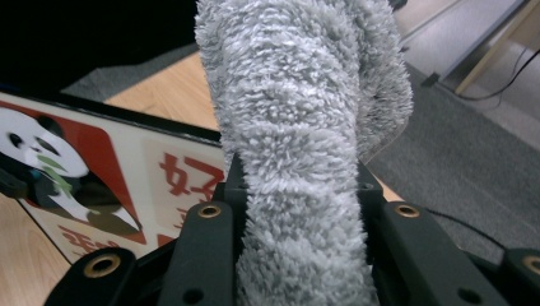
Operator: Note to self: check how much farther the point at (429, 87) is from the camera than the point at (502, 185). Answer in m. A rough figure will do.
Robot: 0.3 m
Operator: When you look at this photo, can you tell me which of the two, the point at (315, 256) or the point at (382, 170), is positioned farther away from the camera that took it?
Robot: The point at (382, 170)
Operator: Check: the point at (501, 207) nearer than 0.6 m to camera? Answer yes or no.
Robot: No
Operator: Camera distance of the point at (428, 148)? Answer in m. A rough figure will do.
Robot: 1.3 m
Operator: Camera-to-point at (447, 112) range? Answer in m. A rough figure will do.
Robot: 1.4 m
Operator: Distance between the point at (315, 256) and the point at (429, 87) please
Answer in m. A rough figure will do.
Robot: 1.7 m
